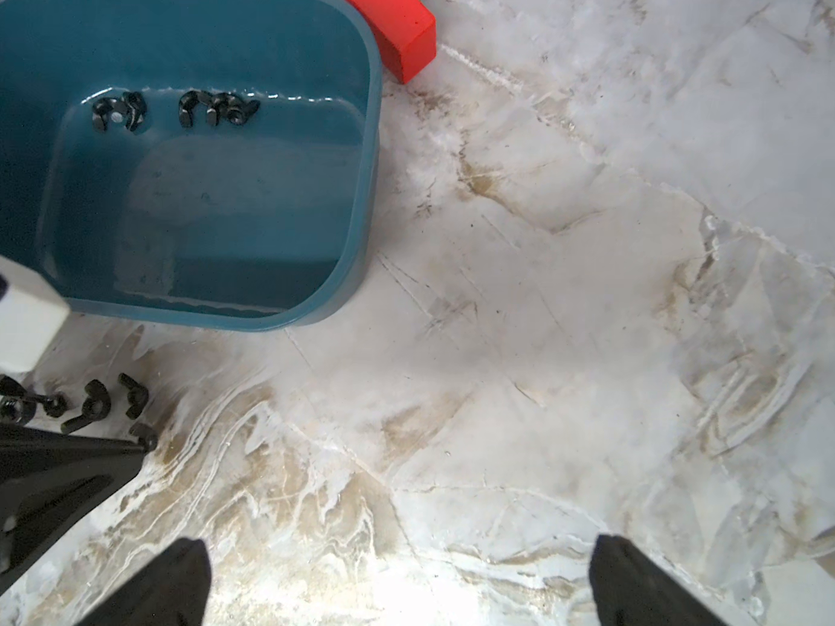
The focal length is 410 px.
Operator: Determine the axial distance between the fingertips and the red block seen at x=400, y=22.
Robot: ~222mm
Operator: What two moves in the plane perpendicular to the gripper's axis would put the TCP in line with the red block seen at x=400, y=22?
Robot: 3mm left and 130mm up
